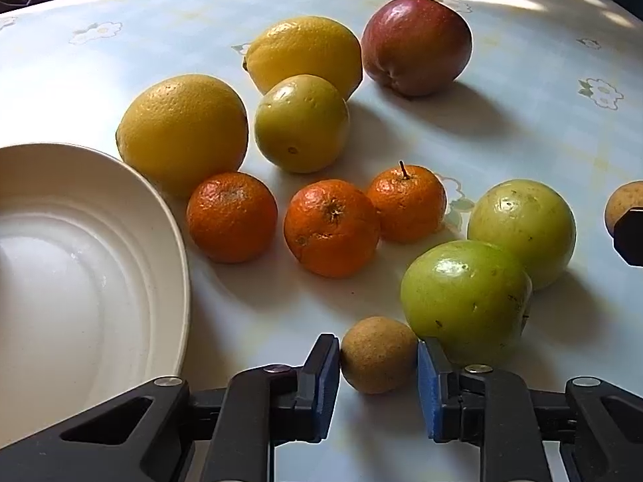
Query: Does the small brown fruit near column 377, row 354 miss out on being the more distant of it and the yellow-green fruit near column 301, row 122 from the lens?
Result: Yes.
Query: In a y-up frame laid over the photo, is the y component of the offset vector from the small brown fruit near column 377, row 354 toward the yellow-green fruit near column 301, row 122 negative or positive?
Result: Positive.
Query: Should the photographer's focus distance for the yellow-green fruit near column 301, row 122 be set nearer or farther compared with that for the small brown fruit near column 377, row 354?
Result: Farther.
